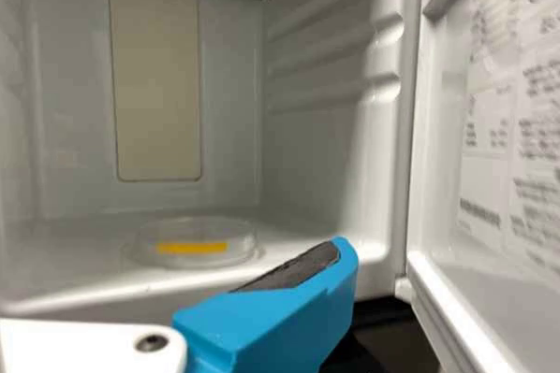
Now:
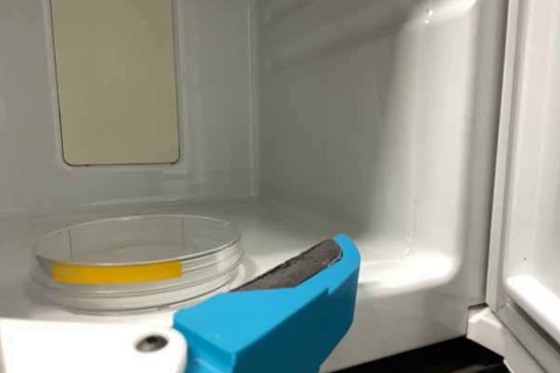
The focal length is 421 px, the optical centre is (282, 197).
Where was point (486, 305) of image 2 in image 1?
[406, 275]
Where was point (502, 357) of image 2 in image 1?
[414, 302]
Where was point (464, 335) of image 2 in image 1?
[393, 294]
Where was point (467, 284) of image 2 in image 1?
[394, 262]
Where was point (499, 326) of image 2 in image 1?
[411, 284]
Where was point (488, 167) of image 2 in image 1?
[404, 195]
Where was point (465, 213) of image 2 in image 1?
[392, 221]
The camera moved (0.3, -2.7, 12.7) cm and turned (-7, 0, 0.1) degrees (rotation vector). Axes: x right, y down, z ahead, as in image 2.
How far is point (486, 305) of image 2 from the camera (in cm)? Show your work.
In image 1: (406, 275)
Lens distortion: small
Corrected for the turn = (406, 275) rotated by (7, 0, -0.1) degrees = (404, 223)
Disparity in x = 404 - 486 = -82 px
Pixels from centre = 404 - 282 = 122 px
Depth = (focal length * move right - pixels from centre * move ahead) / disparity = (421 * 0.3 - 122 * 12.7) / (-82) = (126.3 - 1549.4) / (-82) = -1423.1 / (-82) = 17.4 cm
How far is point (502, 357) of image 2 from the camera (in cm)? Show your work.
In image 1: (414, 302)
Lens distortion: small
Corrected for the turn = (414, 302) rotated by (7, 0, -0.1) degrees = (411, 249)
Disparity in y = 249 - 357 = -108 px
Pixels from centre = 249 - 197 = 52 px
Depth = (focal length * move down - pixels from centre * move ahead) / disparity = (421 * (-2.7) - 52 * 12.7) / (-108) = (-1136.7 - 660.4) / (-108) = -1797.1 / (-108) = 16.6 cm
